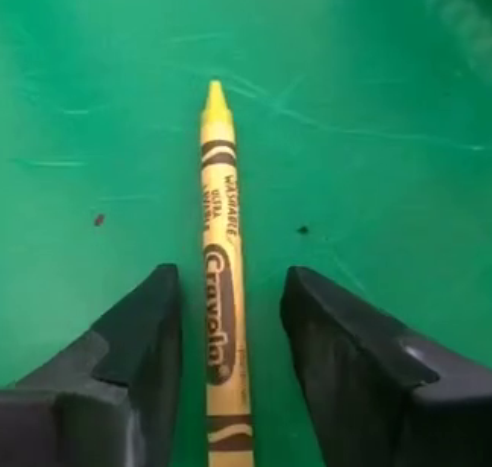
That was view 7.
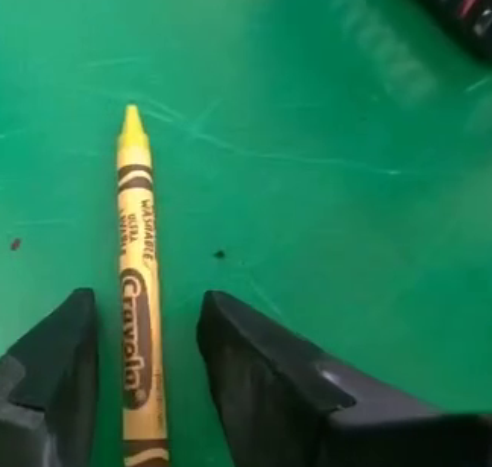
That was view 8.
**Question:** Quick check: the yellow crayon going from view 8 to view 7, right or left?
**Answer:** right

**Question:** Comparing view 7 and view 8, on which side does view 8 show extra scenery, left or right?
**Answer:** right

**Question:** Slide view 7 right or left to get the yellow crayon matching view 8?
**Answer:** left

